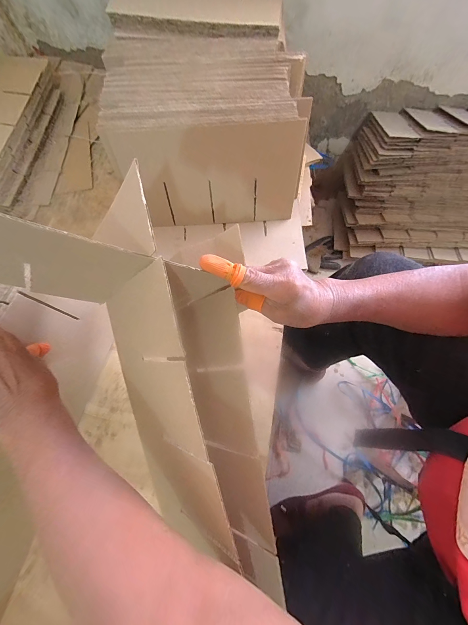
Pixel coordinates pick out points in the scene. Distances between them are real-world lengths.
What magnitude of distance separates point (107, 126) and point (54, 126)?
35.3 centimetres

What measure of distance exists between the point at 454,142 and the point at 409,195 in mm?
154

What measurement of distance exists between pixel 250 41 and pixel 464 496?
70.1 centimetres

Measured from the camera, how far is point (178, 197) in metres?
0.497

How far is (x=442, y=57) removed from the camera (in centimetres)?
64.4

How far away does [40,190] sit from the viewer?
22.86 inches

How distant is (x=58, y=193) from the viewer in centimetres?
58.1

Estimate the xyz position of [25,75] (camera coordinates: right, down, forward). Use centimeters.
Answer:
(-45.9, -52.1, 57.3)

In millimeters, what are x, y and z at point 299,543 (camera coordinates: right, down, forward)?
(134, 475, 537)

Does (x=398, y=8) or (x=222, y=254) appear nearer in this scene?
(x=222, y=254)

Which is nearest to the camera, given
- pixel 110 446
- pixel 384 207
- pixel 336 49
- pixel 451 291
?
pixel 451 291

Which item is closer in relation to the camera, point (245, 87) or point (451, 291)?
point (451, 291)

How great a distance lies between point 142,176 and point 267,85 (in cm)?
25.3

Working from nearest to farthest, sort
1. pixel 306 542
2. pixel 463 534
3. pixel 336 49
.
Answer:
pixel 463 534
pixel 306 542
pixel 336 49

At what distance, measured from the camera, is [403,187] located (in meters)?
0.732

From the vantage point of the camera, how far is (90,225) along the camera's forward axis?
0.561m

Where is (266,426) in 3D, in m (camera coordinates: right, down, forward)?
(0.052, 0.182, 0.416)

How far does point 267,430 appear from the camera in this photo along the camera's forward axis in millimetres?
414

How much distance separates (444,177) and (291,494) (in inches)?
36.90

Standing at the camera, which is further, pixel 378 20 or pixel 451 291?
pixel 378 20

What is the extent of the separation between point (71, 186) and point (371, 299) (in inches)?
25.84

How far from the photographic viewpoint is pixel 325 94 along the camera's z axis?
2.349 feet

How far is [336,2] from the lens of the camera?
53.9cm
